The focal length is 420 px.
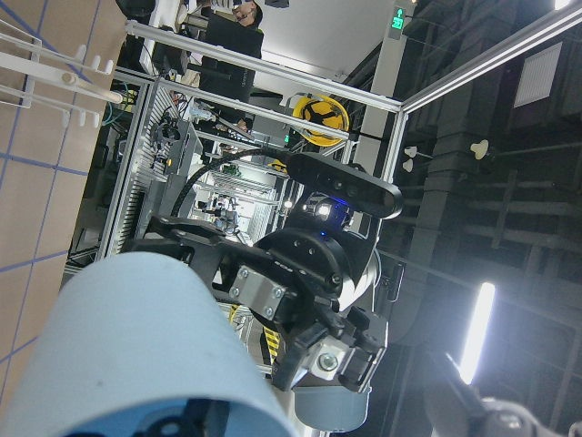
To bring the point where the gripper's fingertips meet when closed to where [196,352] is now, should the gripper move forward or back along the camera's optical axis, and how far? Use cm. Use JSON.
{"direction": "back", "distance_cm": 4.2}

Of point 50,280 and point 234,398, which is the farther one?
point 50,280

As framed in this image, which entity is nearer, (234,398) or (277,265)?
(234,398)

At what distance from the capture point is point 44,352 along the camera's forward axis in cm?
12.0

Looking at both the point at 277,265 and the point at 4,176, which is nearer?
the point at 277,265

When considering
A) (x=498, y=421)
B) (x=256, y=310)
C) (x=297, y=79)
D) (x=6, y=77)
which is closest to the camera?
(x=498, y=421)

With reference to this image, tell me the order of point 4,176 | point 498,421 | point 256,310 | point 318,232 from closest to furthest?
point 498,421
point 256,310
point 318,232
point 4,176

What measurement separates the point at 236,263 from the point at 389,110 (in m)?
1.284

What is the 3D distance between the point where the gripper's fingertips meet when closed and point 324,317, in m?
0.069

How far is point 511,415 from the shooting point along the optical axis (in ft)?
0.349

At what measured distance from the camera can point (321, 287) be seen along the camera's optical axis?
274mm

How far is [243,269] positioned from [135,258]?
8.7 cm

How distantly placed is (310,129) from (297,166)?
67.71 inches

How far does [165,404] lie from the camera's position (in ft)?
0.349

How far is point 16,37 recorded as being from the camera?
0.747 meters

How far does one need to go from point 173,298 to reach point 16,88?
2.780 feet

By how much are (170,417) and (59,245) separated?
124.8 centimetres

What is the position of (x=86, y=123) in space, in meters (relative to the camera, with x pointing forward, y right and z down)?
(1.159, -0.568, -0.266)

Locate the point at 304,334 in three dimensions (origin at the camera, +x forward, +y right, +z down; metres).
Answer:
(0.206, 0.005, 0.056)

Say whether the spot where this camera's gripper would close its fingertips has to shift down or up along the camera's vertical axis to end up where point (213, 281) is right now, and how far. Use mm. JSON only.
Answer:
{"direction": "up", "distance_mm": 20}

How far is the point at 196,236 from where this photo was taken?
0.841ft

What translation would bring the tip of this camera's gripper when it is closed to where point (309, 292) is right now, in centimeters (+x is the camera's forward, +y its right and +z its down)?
(8.7, -0.3, -1.5)

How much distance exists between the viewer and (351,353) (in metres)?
0.222

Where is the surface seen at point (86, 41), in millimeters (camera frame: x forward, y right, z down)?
(1039, -510, -441)

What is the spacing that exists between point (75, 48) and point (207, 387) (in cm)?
110.9

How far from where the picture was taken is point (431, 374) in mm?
147

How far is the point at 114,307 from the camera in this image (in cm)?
13.3
